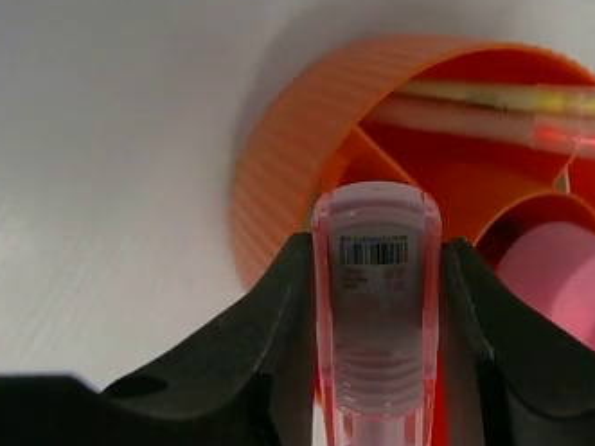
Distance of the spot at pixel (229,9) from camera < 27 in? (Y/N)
Y
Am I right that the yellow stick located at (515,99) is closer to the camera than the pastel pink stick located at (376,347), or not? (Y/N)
N
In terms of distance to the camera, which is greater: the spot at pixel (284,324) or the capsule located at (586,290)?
the capsule located at (586,290)
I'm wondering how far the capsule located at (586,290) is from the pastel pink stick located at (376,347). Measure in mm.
~80 mm
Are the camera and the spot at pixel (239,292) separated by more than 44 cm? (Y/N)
N
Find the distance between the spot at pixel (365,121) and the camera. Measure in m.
~0.255 m
